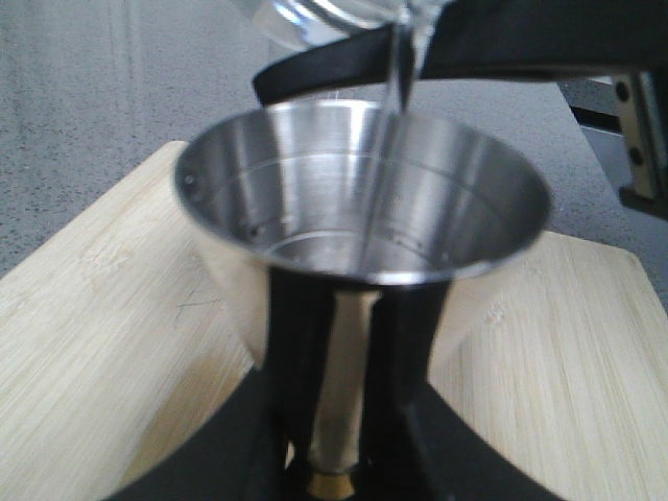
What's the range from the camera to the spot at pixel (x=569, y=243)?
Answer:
285 millimeters
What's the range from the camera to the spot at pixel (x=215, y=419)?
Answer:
79 millimeters
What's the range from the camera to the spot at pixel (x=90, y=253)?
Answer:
212 millimeters
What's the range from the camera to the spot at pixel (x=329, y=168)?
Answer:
85 millimeters
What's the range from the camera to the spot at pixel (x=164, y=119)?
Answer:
369 millimeters
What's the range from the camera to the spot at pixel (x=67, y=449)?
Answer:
145 millimeters
